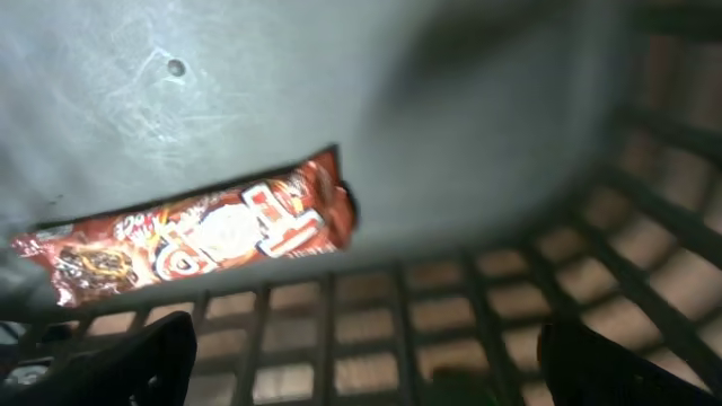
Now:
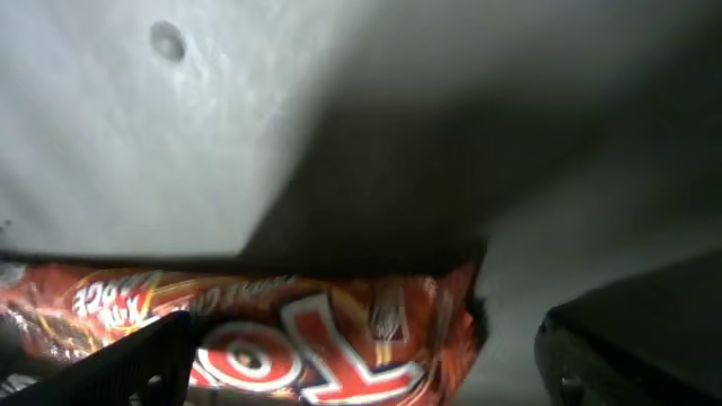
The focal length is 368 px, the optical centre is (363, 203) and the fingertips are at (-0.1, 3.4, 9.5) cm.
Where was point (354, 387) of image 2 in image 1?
[288, 232]
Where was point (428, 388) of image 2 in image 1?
[329, 230]
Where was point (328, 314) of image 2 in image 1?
[268, 190]
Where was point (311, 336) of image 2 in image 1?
[261, 204]
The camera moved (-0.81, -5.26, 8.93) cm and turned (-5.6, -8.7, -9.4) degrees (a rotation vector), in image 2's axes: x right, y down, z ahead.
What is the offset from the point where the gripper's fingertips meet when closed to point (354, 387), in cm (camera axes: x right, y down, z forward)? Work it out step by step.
In image 1: (288, 232)
Lens distortion: small
Corrected for the turn = (288, 232) rotated by (5.6, 8.7, 9.4) degrees = (344, 188)
Disparity in y = 188 − 387 = -199 px
Pixels from centre = 188 − 203 = -15 px
Depth = (focal length × move down − pixels from centre × move ahead) / disparity = (368 × (-5.26) − (-15) × 8.93) / (-199) = (-1935.68 − (-133.95)) / (-199) = -1801.73 / (-199) = 9.1 cm
Right of the camera = (x − centre x) × depth / focal length = (354 − 363) × 9.1 / 368 = -0.2 cm
Down from the camera = (y − centre y) × depth / focal length = (387 − 203) × 9.1 / 368 = 4.5 cm
From the fingertips = (right, down, depth) − fingertips = (-0.2, 4.5, 9.1) − (-0.1, 3.4, 9.5) = (-0.1, 1.1, -0.4) cm
If I closed now, would that point be between the fingertips? yes
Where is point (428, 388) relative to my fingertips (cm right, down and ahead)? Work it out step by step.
In image 1: (329, 230)
Lens distortion: small
Corrected for the turn = (329, 230) rotated by (5.6, 8.7, 9.4) degrees = (384, 193)
Disparity in y = 193 − 388 = -195 px
Pixels from centre = 193 − 203 = -10 px
Depth = (focal length × move down − pixels from centre × move ahead) / disparity = (368 × (-5.26) − (-10) × 8.93) / (-195) = (-1935.68 − (-89.3)) / (-195) = -1846.38 / (-195) = 9.5 cm
Right of the camera = (x − centre x) × depth / focal length = (428 − 363) × 9.5 / 368 = 1.7 cm
Down from the camera = (y − centre y) × depth / focal length = (388 − 203) × 9.5 / 368 = 4.8 cm
From the fingertips = (right, down, depth) − fingertips = (1.7, 4.8, 9.5) − (-0.1, 3.4, 9.5) = (1.8, 1.4, 0.0) cm
If I closed now, would that point be between the fingertips? maybe
